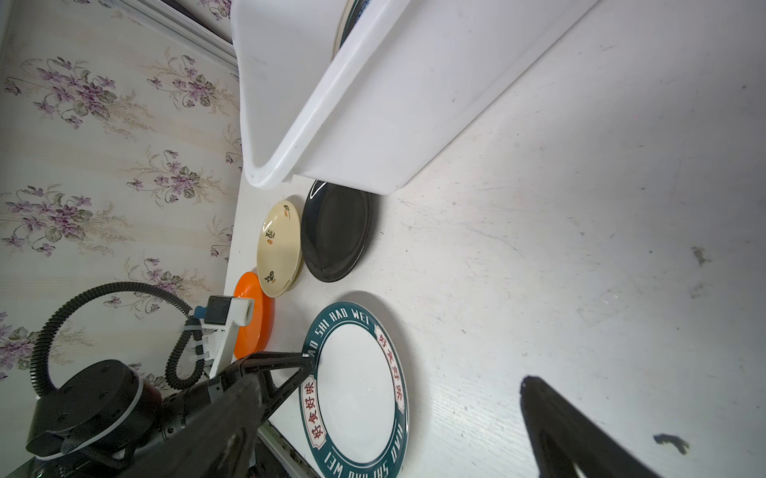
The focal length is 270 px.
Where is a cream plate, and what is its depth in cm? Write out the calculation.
Position in the image: (277, 259)
Edge pixels: (279, 202), (279, 295)
Span in pixels = 295 - 202 = 93 px
True span ~ 15.1 cm
Distance from the camera = focal length * true span / span in pixels = 270 * 15.1 / 93 = 43.8 cm
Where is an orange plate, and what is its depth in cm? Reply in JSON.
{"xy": [253, 335], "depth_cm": 48.3}
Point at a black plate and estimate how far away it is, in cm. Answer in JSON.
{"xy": [336, 223], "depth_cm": 36.7}
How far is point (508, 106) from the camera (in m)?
0.228
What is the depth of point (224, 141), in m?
0.699
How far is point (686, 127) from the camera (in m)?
0.156
